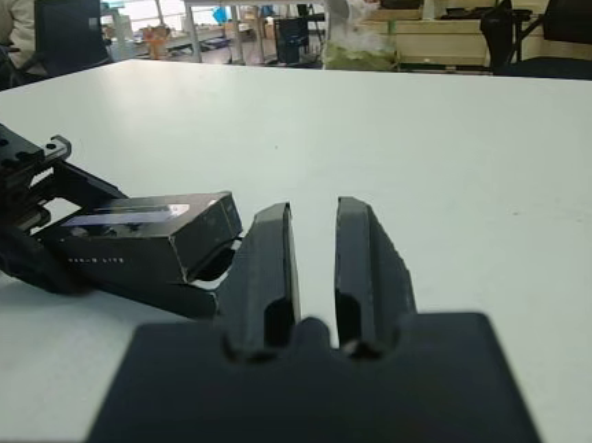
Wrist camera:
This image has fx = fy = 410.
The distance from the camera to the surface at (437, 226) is 0.277 m.
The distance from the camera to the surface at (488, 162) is 0.361 m.
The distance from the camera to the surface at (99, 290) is 0.247 m.
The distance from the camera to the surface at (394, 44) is 2.849 m.
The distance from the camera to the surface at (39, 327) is 0.224 m.
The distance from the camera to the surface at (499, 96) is 0.536 m.
